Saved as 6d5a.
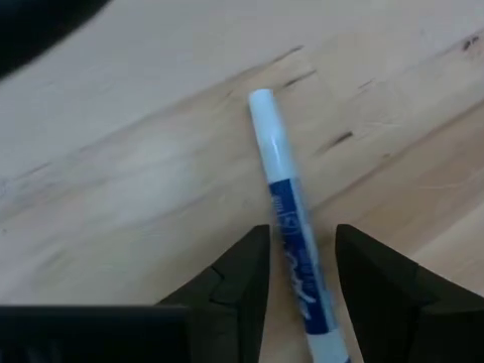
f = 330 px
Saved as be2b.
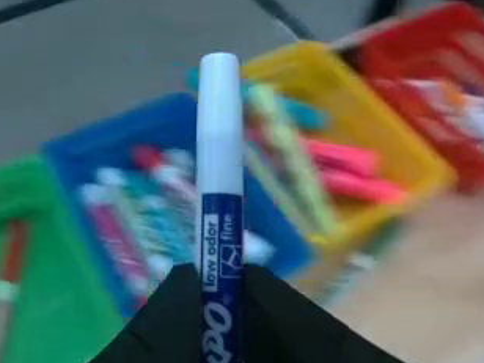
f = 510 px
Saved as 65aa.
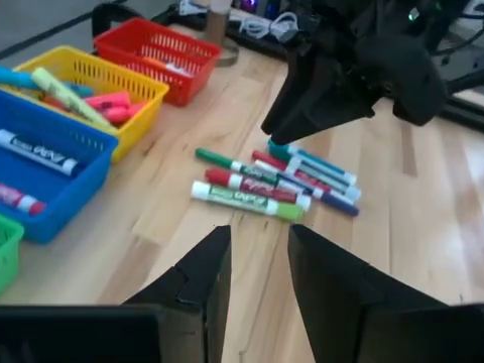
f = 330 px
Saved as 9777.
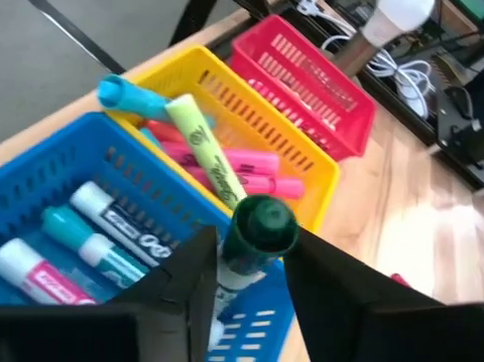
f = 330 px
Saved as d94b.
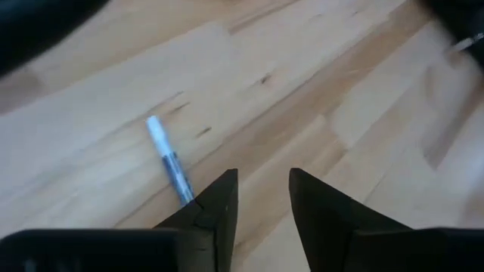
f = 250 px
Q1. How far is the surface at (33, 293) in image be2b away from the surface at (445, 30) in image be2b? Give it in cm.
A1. ~40.2 cm

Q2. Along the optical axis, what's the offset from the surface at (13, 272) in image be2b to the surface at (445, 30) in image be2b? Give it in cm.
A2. The gap is 14.8 cm.

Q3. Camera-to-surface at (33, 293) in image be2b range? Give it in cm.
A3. Maybe 32.2 cm.

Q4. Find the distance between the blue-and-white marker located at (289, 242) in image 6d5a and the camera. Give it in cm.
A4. The depth is 9.4 cm.

